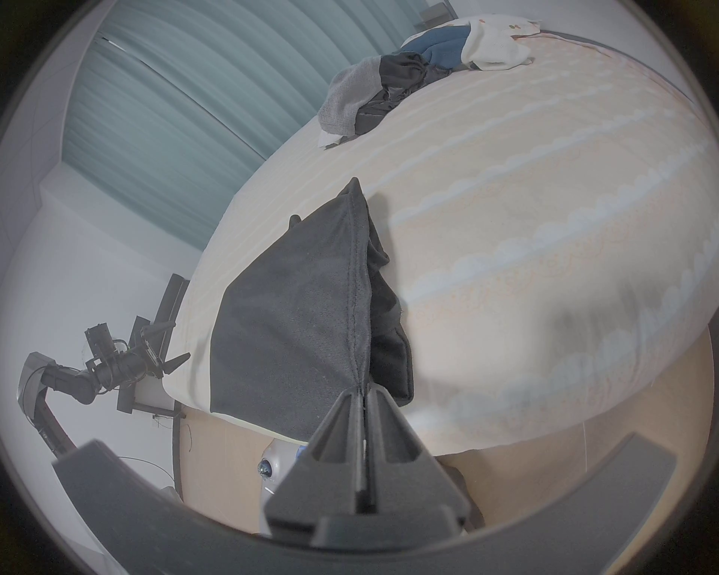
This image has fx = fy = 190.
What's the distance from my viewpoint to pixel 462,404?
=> 87 mm
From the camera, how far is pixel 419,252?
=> 139 mm
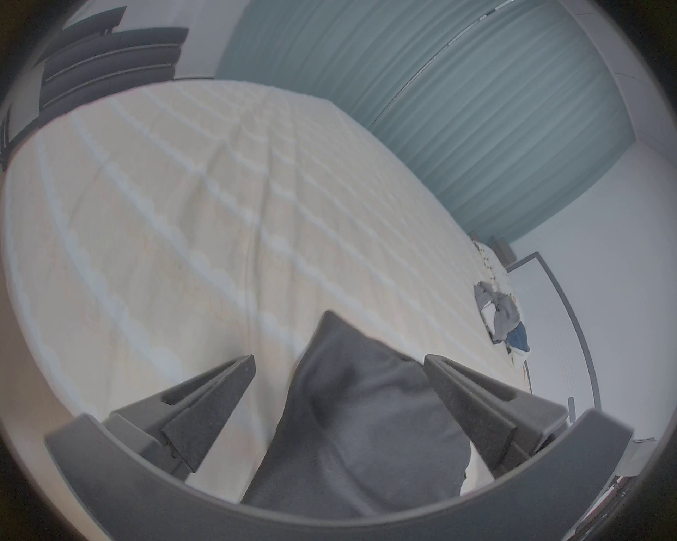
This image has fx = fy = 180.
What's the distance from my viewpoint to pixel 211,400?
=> 52 mm
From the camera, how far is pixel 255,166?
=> 222 mm
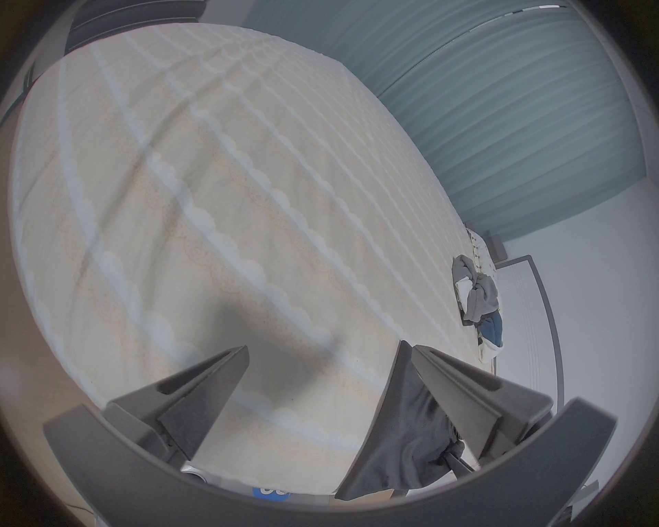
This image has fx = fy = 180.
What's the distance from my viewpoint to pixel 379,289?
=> 232 mm
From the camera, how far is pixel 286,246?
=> 163 mm
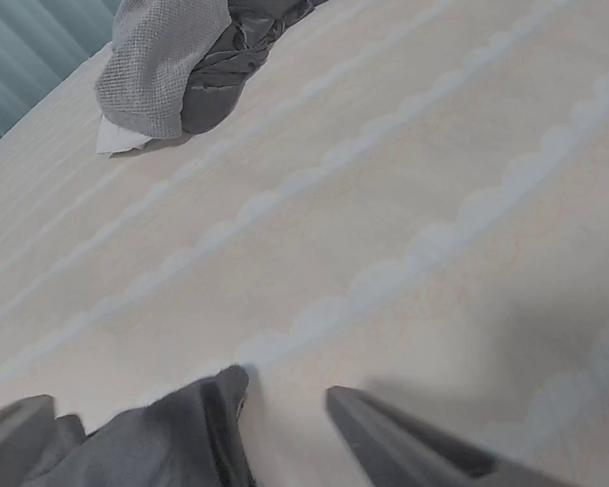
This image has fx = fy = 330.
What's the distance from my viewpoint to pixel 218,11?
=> 261 mm
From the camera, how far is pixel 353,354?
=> 133 mm
